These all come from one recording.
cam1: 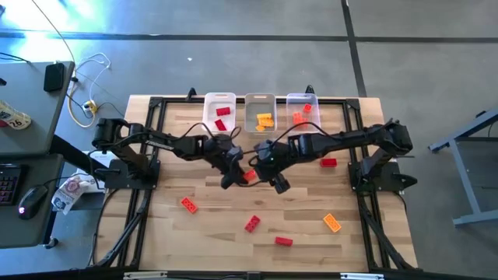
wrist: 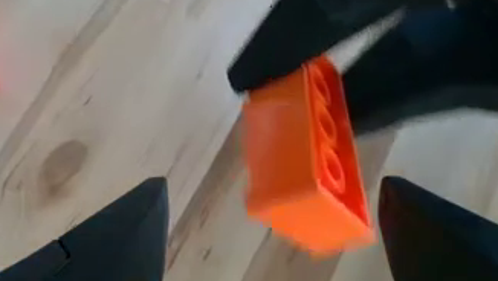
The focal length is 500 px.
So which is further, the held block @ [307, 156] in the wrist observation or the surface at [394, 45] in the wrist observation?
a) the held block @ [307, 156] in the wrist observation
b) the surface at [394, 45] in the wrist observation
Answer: b)
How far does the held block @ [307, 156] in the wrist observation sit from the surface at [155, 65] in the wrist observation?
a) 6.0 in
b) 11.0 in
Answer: a)
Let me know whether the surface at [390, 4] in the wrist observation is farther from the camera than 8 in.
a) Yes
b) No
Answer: b)
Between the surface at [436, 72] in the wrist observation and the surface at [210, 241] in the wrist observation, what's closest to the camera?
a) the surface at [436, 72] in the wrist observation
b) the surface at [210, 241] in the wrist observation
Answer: a)
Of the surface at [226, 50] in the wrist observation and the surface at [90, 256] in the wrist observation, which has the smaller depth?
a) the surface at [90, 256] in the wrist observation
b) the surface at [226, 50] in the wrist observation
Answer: a)
